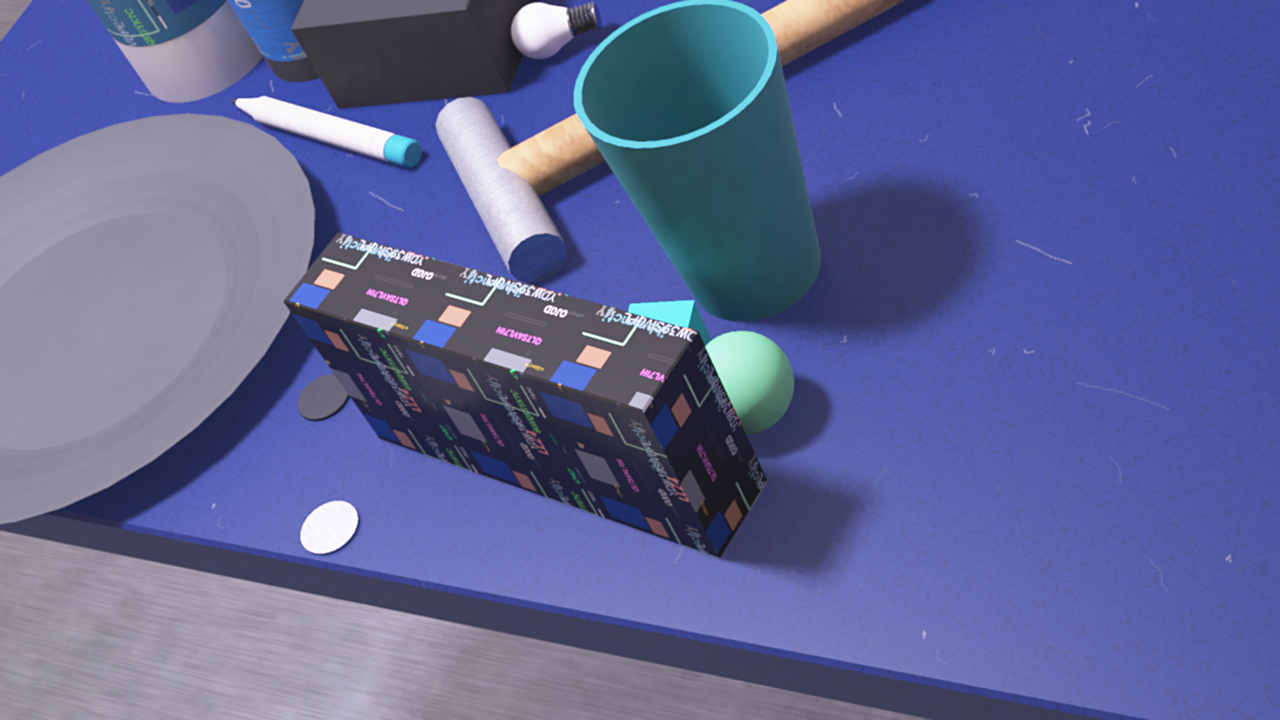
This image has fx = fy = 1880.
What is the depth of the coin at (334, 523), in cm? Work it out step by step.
Actual size ≈ 2.5 cm
Edge pixels: (308, 550), (352, 506)
Size in pixels = √((352 - 308)² + (550 - 506)²) = 62 px
Depth = focal length · actual size / size in pixels = 1880 · 2.5 / 62 = 75.8 cm
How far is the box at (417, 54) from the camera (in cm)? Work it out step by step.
Actual size ≈ 10.6 cm
Edge pixels: (306, 54), (522, 54)
Size in pixels = 522 - 306 = 216 px
Depth = focal length · actual size / size in pixels = 1880 · 10.6 / 216 = 92.3 cm
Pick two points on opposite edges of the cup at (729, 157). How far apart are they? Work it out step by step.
Actual size ≈ 12.9 cm
Edge pixels: (639, 17), (812, 284)
Size in pixels = √((812 - 639)² + (284 - 17)²) = 318 px
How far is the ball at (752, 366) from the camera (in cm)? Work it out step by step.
Actual size ≈ 3.6 cm
Edge pixels: (737, 332), (777, 419)
Size in pixels = √((777 - 737)² + (419 - 332)²) = 96 px
Depth = focal length · actual size / size in pixels = 1880 · 3.6 / 96 = 70.5 cm
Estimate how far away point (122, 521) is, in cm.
80.9
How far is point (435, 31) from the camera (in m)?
0.887
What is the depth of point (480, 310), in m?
0.685
